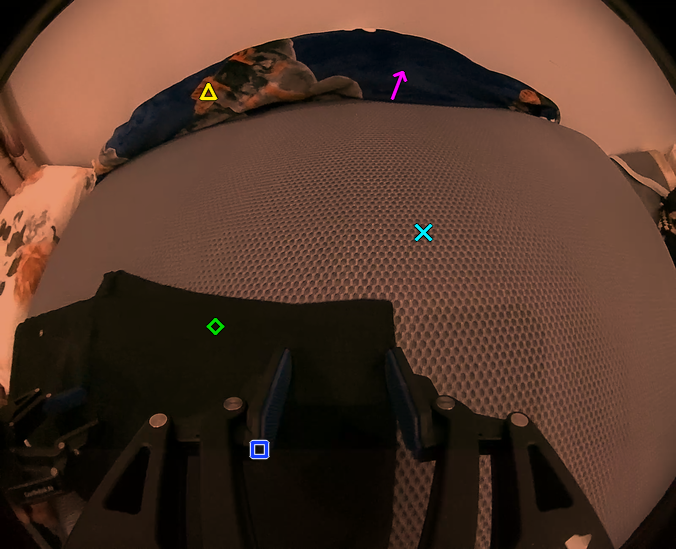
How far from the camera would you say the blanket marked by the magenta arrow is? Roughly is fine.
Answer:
27 cm.
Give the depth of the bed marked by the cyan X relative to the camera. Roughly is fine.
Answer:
18 cm.
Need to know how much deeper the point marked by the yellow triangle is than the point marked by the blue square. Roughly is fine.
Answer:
24 cm.
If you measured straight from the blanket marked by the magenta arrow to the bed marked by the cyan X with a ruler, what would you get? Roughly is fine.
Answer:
29 cm.
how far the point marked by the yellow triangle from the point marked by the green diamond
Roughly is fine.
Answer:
41 cm.
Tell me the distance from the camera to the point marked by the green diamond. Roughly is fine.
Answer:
16 cm.
